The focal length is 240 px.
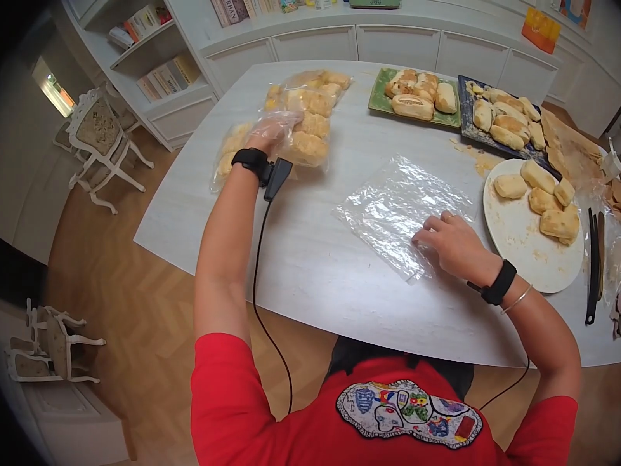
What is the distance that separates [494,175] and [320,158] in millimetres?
364

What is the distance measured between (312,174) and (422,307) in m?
0.326

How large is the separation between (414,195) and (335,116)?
0.956ft

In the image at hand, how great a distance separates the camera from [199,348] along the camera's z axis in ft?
0.692

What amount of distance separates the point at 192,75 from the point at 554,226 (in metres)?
2.083

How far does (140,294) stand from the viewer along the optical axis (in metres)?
1.491

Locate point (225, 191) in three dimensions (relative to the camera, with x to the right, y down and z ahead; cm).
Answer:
(-11.7, -5.6, 30.9)

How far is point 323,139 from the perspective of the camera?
409mm

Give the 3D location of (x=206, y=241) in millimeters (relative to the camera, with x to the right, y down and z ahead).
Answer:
(-132, 10, 283)

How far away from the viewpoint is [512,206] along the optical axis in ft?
1.166

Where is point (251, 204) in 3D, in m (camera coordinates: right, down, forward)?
(-0.085, -0.041, 0.333)

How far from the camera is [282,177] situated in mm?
379

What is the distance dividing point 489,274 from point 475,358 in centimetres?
17.2

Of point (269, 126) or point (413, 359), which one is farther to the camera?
point (413, 359)

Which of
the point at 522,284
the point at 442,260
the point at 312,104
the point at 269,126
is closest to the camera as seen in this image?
the point at 522,284

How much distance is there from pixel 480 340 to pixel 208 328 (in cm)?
41.3

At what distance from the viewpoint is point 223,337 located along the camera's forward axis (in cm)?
21.1

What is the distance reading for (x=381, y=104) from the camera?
51.7 cm

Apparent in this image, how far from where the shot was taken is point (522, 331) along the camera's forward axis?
0.194 m

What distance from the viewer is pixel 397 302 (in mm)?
357

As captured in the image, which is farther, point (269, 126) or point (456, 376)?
point (456, 376)

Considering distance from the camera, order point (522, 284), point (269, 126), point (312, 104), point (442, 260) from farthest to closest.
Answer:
point (312, 104) → point (269, 126) → point (442, 260) → point (522, 284)

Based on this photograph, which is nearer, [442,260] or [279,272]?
[442,260]
